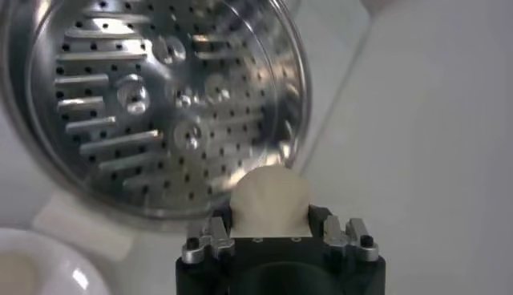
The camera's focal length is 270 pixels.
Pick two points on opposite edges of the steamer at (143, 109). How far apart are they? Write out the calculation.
Actual span ≈ 29.1 cm
Endpoints: (11, 109), (309, 109)
Span in pixels = 309 - 11 = 298 px
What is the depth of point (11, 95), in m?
0.202
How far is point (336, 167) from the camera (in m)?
0.580
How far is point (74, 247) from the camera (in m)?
0.366
